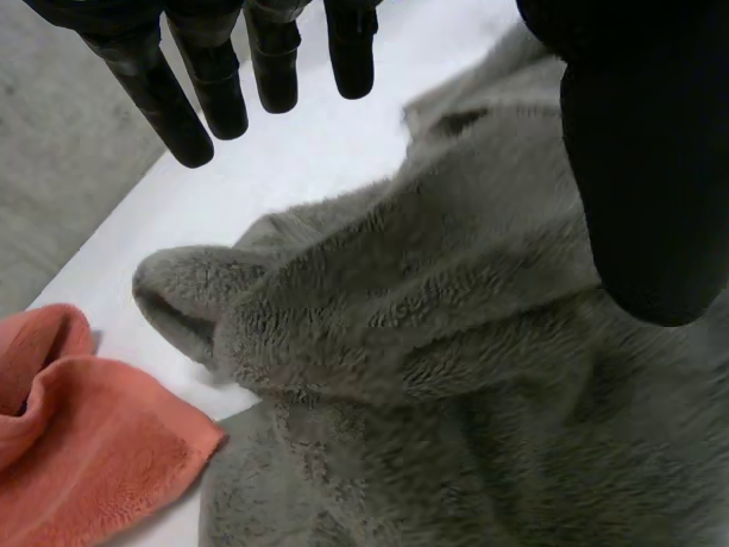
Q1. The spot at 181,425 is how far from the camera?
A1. 9.5 inches.

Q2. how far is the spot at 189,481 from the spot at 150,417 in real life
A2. 2.0 inches.

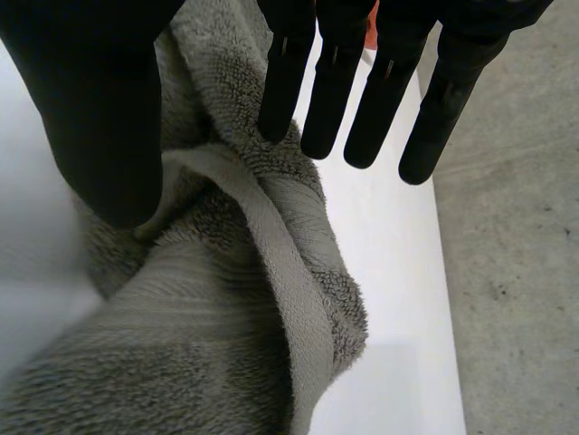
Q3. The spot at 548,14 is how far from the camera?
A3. 22.7 inches.

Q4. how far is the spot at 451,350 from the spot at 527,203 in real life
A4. 9.7 inches.

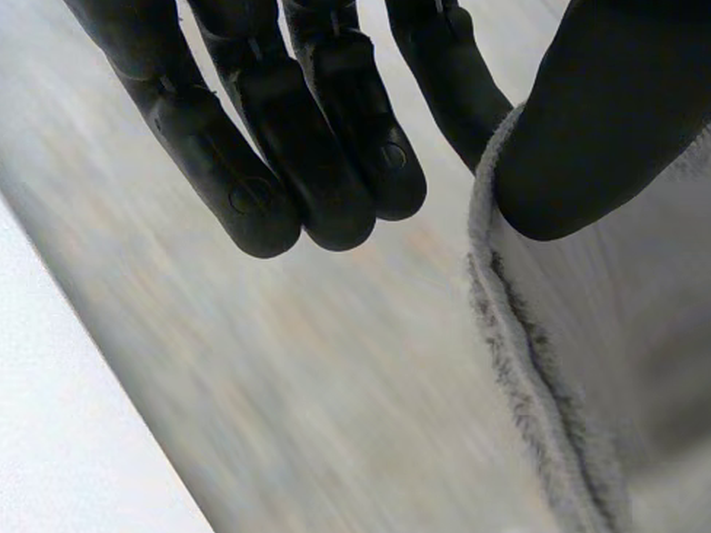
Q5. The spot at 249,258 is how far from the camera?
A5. 22.3 inches.

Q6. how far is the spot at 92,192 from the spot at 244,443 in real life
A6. 11.6 inches.

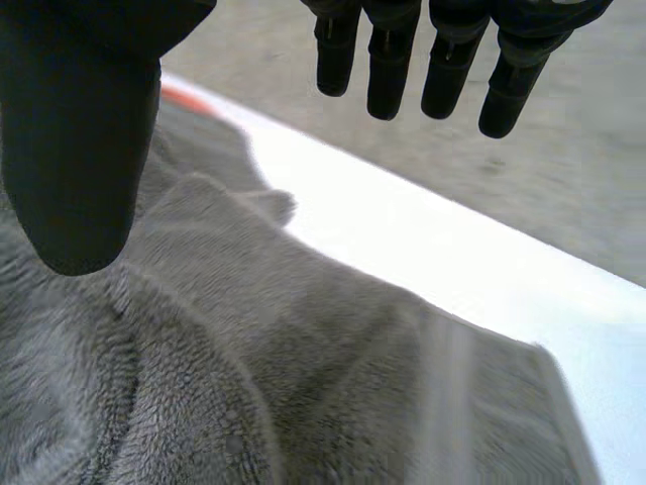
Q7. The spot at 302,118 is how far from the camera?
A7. 27.9 inches.

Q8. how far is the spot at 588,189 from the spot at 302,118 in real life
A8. 17.9 inches.

